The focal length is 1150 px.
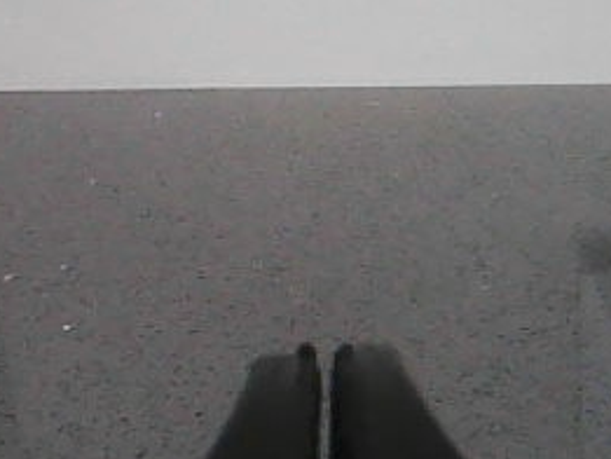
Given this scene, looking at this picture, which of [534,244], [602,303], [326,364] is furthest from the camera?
[534,244]

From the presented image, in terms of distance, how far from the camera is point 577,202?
1.724ft

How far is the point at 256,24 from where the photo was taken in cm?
68.7

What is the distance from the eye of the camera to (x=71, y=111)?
65.6 centimetres

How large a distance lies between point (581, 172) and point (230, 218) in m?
0.18

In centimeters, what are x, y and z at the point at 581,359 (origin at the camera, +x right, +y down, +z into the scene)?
(9.3, 4.3, 39.3)

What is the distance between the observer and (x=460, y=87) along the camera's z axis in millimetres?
696

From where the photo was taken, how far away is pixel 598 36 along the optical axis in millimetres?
689

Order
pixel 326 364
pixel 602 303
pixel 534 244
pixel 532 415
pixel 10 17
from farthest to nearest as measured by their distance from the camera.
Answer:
pixel 10 17 → pixel 534 244 → pixel 602 303 → pixel 532 415 → pixel 326 364

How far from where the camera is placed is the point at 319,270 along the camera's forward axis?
460 millimetres

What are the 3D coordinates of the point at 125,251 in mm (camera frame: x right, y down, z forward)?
(-74, 9, 478)

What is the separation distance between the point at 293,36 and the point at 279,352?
33.2 centimetres

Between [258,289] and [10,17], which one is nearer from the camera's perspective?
[258,289]

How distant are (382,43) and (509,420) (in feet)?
1.23

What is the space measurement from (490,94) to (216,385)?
361mm

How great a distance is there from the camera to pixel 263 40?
27.21 inches

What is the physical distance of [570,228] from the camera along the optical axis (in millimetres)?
496

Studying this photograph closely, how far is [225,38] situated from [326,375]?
0.60 meters

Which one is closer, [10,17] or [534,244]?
[534,244]

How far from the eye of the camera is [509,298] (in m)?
0.43

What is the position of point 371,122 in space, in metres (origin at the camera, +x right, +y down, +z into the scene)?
(0.036, -0.059, 0.635)

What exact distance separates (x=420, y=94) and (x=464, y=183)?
15.3cm
